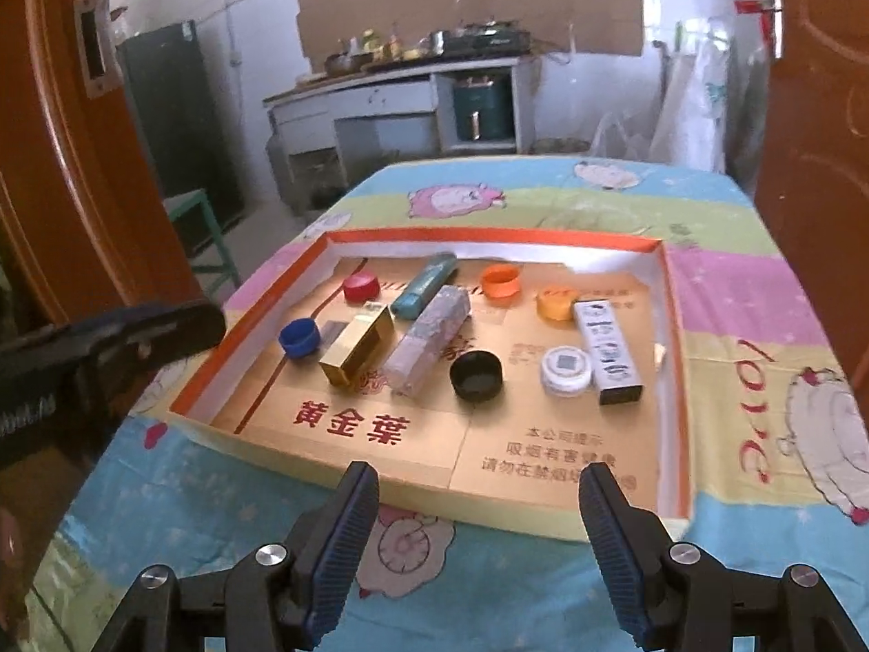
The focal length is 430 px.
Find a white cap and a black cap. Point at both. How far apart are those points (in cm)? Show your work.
White cap: at (564, 368), depth ≈ 23.3 cm
Black cap: at (476, 371), depth ≈ 25.0 cm
Gap in the image plane ≈ 4.9 cm
Depth gap = 25.0 − 23.3 = 1.7 cm
Straight-line distance = √(gap in the image plane² + depth gap²) = √(4.9² + 1.7²) = 5.2 cm
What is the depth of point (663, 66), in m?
1.488
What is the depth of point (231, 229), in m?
2.312
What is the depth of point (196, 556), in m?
0.178
